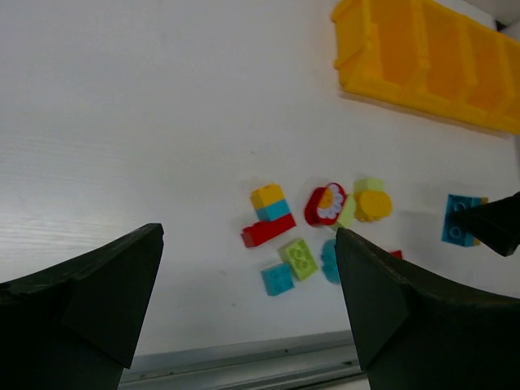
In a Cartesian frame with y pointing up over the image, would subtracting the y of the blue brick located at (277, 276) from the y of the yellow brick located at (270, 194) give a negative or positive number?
Positive.
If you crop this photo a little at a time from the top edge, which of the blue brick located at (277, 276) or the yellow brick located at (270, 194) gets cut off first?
The yellow brick.
